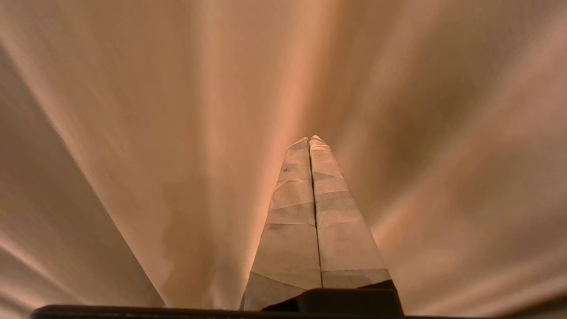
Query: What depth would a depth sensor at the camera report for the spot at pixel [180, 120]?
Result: Approximately 44.8 centimetres.
